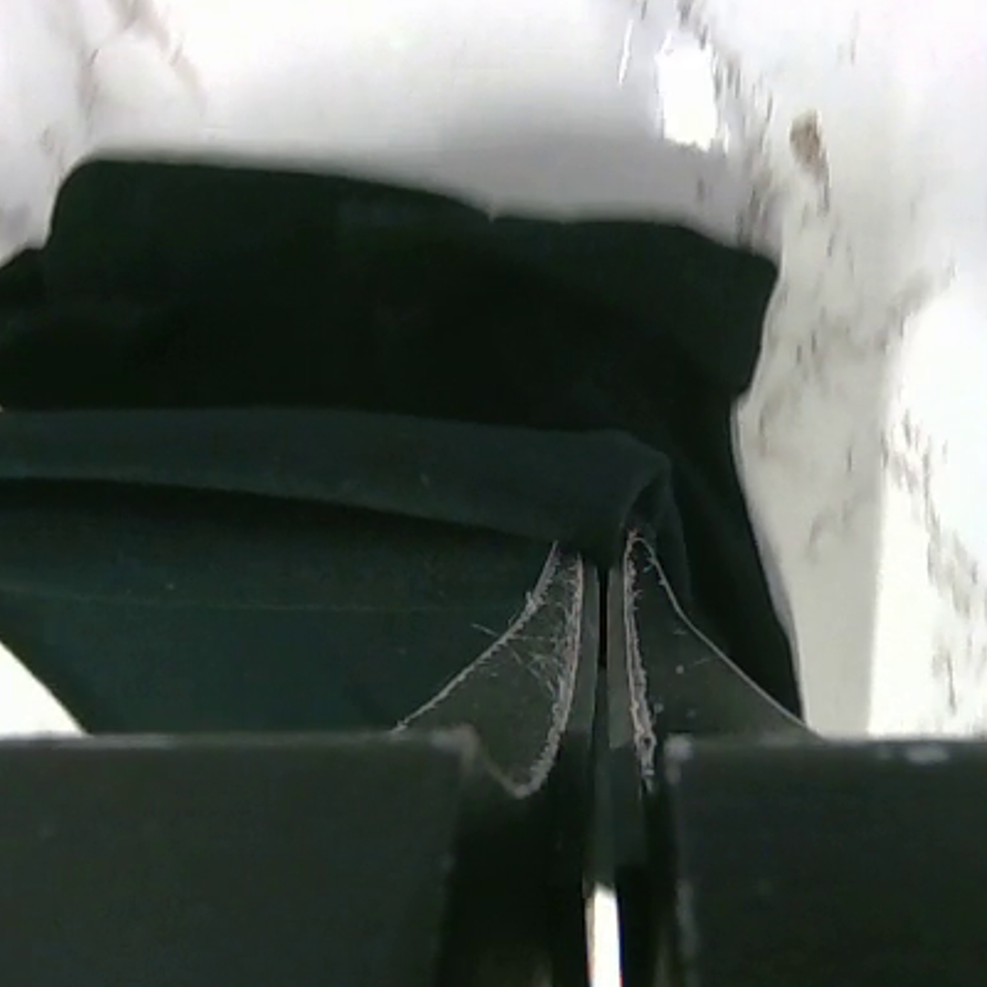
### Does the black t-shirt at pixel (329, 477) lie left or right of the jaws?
left

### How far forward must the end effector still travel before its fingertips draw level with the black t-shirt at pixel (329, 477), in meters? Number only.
0.032

